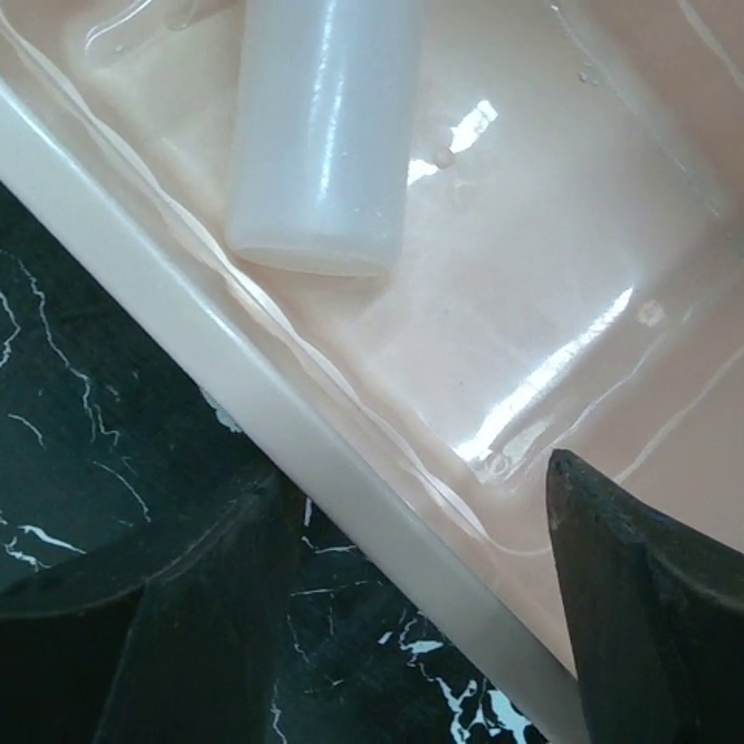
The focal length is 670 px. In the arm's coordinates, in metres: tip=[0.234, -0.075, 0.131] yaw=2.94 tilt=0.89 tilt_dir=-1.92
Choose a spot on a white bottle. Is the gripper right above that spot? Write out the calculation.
White bottle: at (329, 50)
Where the gripper would land: (375, 423)
Offset right in the picture ~ -0.019 m
Offset up in the picture ~ 0.120 m
Picture right, in the arm's axes = (cos(yaw), sin(yaw)) = (cos(2.94), sin(2.94)) = (-0.980, 0.200)
Picture up, in the arm's axes = (-sin(yaw), cos(yaw)) = (-0.200, -0.980)
Move = offset right * picture right + offset up * picture up = -0.019 * (-0.980, 0.200) + 0.120 * (-0.200, -0.980) = (-0.005, -0.121) m
Goal = tip + move = (0.234, -0.075) + (-0.005, -0.121) = (0.229, -0.196) m
Distance to move = sqrt((-0.005)**2 + (-0.121)**2) = 0.121 m
Lined up (within 0.02 m)? 0.121 >= 0.02, so no
